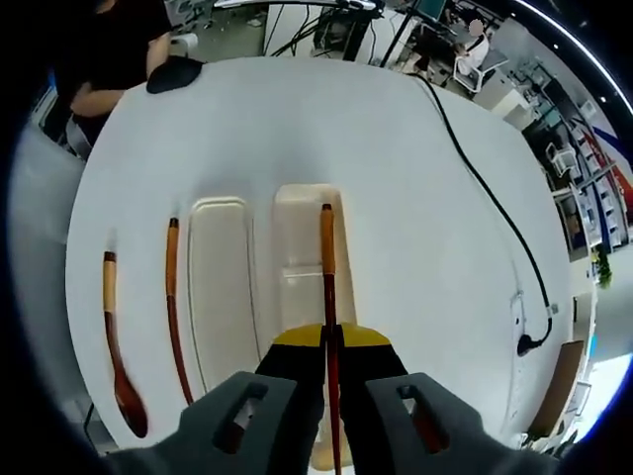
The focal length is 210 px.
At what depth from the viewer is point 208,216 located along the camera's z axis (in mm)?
155

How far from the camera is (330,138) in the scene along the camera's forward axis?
0.21 meters

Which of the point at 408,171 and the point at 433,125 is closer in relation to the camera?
the point at 408,171

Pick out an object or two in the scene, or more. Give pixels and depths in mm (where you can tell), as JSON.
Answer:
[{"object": "wooden spoon", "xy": [116, 357]}, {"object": "black cable", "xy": [486, 188]}, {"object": "cutlery case", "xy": [302, 247], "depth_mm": 162}, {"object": "red chopstick", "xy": [327, 287]}]

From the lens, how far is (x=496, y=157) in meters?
0.31

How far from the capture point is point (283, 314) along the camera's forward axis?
0.15m

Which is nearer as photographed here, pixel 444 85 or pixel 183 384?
pixel 183 384

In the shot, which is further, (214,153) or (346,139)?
(346,139)

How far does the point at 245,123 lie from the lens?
19.3cm

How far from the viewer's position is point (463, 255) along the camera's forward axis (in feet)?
0.66

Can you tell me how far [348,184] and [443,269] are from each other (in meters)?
0.13

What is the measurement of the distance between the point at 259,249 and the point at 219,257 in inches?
1.34

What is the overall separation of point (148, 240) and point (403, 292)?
234mm

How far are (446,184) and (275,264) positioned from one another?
221 mm

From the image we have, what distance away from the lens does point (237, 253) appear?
153 millimetres

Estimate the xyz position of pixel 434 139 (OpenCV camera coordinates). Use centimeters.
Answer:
(15.8, -13.9, 25.4)

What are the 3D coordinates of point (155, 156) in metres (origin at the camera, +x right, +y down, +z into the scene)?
(-0.186, -0.084, 0.159)

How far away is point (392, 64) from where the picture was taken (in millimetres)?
1184
